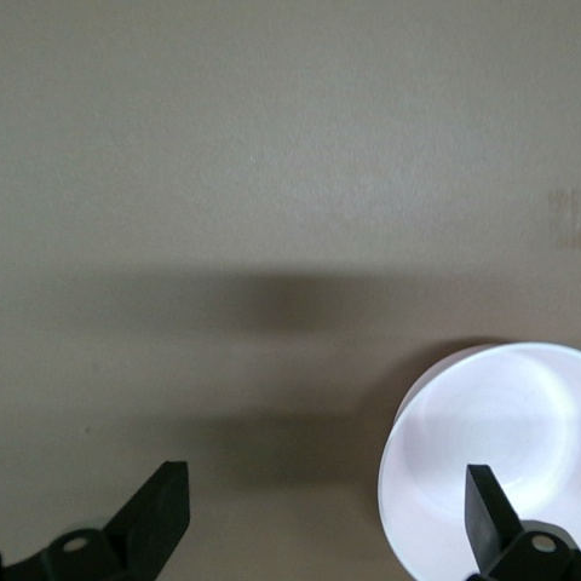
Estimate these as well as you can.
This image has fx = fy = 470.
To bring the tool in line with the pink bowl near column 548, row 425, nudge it right.
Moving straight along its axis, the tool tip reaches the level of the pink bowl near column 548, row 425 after 2.8 inches.
